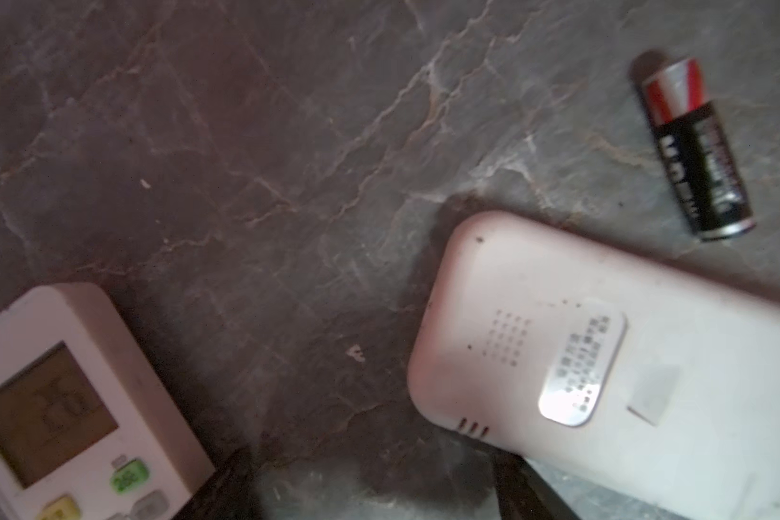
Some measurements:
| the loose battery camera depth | 7.8 cm |
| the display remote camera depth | 9.0 cm |
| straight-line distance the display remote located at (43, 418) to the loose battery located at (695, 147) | 18.4 cm |
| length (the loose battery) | 4.3 cm |
